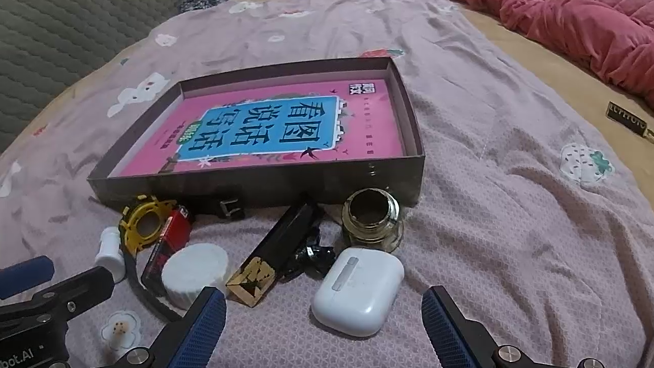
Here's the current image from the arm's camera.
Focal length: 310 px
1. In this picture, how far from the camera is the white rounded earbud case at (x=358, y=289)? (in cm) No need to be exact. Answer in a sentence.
From where the picture was taken, the white rounded earbud case at (x=358, y=289) is about 17 centimetres away.
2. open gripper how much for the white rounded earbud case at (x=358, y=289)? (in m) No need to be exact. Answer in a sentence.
A gripper closing on the white rounded earbud case at (x=358, y=289) needs an opening of about 0.04 metres.
